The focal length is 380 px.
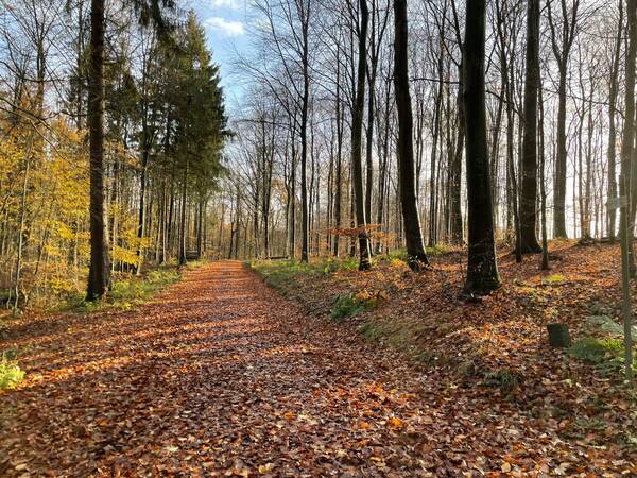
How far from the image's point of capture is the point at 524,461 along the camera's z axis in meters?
3.48

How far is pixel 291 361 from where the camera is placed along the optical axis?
6551 mm

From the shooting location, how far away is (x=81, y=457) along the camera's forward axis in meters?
3.64

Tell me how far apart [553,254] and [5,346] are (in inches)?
556

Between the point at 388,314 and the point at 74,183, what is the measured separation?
36.6ft

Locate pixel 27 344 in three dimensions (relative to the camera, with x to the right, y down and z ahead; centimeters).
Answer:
(-552, 200, 725)

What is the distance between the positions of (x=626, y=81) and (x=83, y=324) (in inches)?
532

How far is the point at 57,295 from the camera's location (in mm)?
12859

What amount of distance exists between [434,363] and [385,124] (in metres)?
18.8

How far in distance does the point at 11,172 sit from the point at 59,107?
3.36 meters

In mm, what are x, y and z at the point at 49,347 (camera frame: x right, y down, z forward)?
(-4940, 1997, 7027)

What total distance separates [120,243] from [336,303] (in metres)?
15.4

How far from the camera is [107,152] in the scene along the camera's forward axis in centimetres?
1330

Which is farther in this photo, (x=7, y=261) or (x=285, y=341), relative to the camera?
(x=7, y=261)

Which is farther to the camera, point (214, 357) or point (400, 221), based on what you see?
point (400, 221)

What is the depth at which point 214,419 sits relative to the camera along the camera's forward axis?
174 inches

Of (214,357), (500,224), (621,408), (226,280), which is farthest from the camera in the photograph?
(500,224)

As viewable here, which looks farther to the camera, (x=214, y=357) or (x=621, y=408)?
(x=214, y=357)

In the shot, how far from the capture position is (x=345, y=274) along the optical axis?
13547 mm

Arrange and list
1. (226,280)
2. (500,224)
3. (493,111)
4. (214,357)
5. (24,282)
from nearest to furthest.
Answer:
(214,357) → (24,282) → (226,280) → (493,111) → (500,224)

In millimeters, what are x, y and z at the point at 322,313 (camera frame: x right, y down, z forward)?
(98, 1970, 10078)

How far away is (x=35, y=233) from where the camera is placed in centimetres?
1237

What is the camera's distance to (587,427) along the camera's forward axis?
3.86 metres
